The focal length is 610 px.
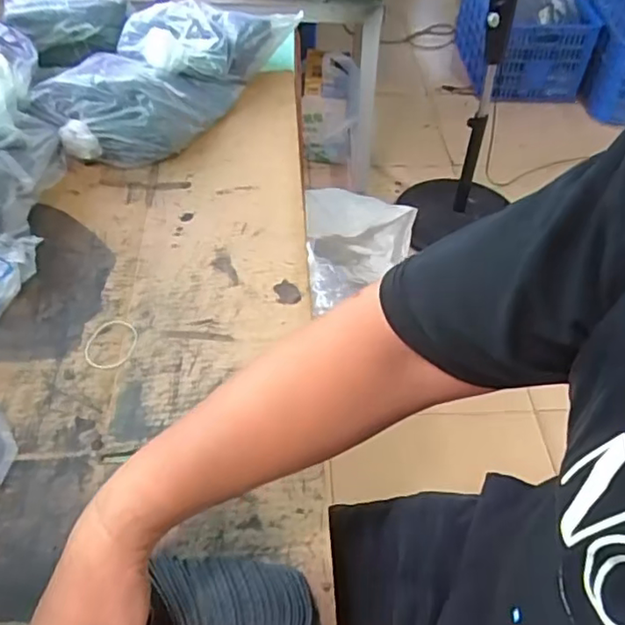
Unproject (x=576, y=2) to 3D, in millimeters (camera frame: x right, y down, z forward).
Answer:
(956, -1124, 2200)

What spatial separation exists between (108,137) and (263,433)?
0.57m

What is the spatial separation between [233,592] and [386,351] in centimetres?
21.6

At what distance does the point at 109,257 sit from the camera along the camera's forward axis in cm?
70.9

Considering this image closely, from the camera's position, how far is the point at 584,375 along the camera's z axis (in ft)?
0.92

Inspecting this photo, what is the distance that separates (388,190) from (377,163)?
9.8 centimetres

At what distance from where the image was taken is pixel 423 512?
52.9 cm

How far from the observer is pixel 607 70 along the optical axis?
2.14 metres

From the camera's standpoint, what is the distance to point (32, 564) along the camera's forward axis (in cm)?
47.5

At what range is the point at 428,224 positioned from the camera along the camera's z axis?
1823mm

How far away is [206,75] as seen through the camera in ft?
2.86

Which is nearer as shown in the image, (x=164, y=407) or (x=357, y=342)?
(x=357, y=342)

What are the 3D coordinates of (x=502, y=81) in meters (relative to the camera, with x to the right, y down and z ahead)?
(0.695, -0.846, 2.222)

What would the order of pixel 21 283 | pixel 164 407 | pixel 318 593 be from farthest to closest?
pixel 21 283, pixel 164 407, pixel 318 593

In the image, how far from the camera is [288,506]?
51.1 centimetres

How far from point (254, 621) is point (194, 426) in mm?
157

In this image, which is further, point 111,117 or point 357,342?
point 111,117

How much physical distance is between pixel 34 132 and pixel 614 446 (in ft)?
2.44

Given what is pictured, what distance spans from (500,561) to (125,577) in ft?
0.73

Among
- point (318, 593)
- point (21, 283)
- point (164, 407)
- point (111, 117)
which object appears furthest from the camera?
point (111, 117)

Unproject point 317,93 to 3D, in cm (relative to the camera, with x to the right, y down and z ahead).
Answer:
(1.6, -70.7, 196.0)

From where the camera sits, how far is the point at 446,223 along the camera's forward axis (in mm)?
1827
